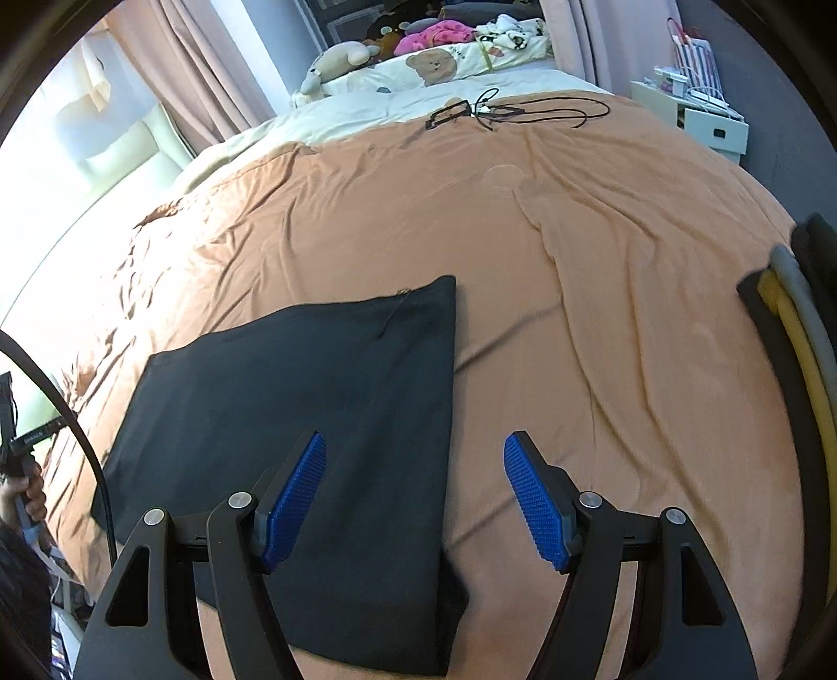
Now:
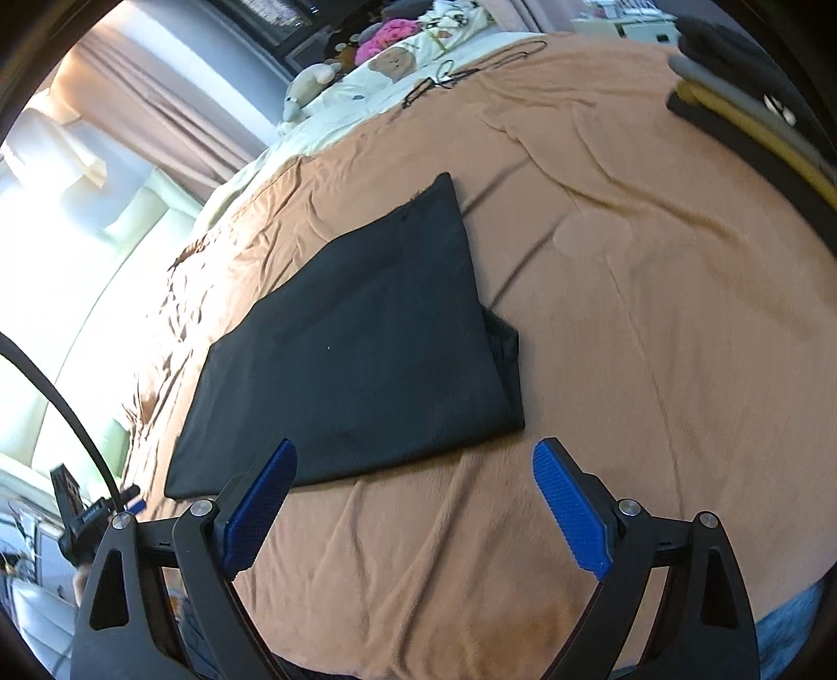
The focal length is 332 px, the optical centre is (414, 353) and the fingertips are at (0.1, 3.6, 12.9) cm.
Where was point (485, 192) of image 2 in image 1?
[493, 344]
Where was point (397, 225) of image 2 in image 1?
[370, 340]
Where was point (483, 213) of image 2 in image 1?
[481, 375]
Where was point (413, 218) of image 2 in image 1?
[391, 340]
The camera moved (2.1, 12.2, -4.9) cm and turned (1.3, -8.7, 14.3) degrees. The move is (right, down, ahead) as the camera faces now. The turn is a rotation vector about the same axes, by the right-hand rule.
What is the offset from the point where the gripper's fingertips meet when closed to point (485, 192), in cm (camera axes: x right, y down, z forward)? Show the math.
In image 1: (493, 344)
Lens distortion: too large to triangulate
Depth ≈ 27.9 cm
Right of the camera ≈ 6.6 cm
Down from the camera ≈ -15.0 cm
From the fingertips = (right, down, depth) - fingertips = (6.6, -15.0, 27.9) - (0.1, 3.6, 12.9) = (6.5, -18.6, 15.0) cm
Would closing now pinch that exact spot? no
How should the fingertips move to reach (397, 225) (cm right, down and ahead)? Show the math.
In image 1: (370, 340)
Lens distortion: small
Corrected for the turn = (370, 340) rotated by (-1.3, 8.7, -14.3) degrees = (419, 352)
Parallax in y = 352 - 225 = 127 px
Pixels from centre = 352 - 353 = -1 px
Depth = (focal length * move down - pixels from centre * move ahead) / parallax = (332 * 12.2 - (-1) * (-4.9)) / 127 = (4050.4 - 4.9) / 127 = 4045.5 / 127 = 31.9 cm
Right of the camera ≈ -1.7 cm
Down from the camera ≈ -13.0 cm
From the fingertips = (right, down, depth) - fingertips = (-1.7, -13.0, 31.9) - (0.1, 3.6, 12.9) = (-1.8, -16.6, 19.0) cm
Would closing now pinch that exact spot? no
